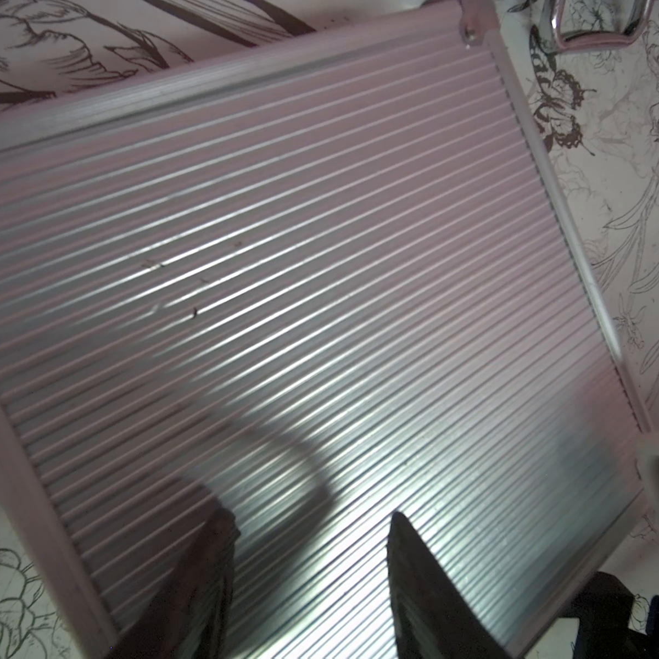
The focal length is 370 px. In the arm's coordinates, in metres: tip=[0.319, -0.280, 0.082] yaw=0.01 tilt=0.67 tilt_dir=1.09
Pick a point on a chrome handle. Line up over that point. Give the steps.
Chrome handle: pixel (571, 42)
Going straight down, the gripper lands at: (300, 518)
Offset right in the picture ≈ 0.202 m
Offset up in the picture ≈ 0.235 m
Picture right, in the arm's axes = (cos(yaw), sin(yaw)) = (cos(0.01), sin(0.01)) = (1.000, 0.010)
Picture up, in the arm's axes = (-sin(yaw), cos(yaw)) = (-0.010, 1.000)
Move = offset right × picture right + offset up × picture up = 0.202 × (1.000, 0.010) + 0.235 × (-0.010, 1.000) = (0.200, 0.237) m
New position = tip + move = (0.319, -0.280) + (0.200, 0.237) = (0.519, -0.043) m
Length of the move = √(0.200² + 0.237²) = 0.310 m
Already lined up (within 0.02 m)? 0.310 ≥ 0.02, so no
